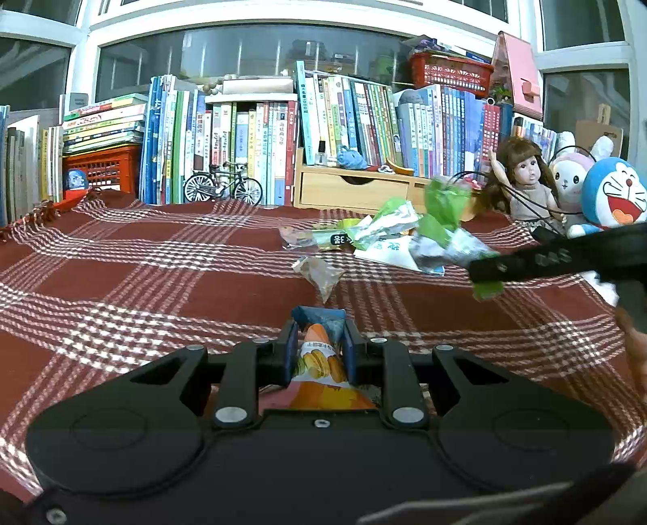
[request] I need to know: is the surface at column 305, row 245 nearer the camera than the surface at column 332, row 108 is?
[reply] Yes.
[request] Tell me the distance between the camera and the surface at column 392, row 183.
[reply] 0.610 m.
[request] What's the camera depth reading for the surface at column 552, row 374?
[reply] 0.178 m.
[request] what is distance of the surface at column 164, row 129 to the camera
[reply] 0.534 m.
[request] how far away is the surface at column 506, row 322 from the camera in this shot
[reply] 0.250 m.
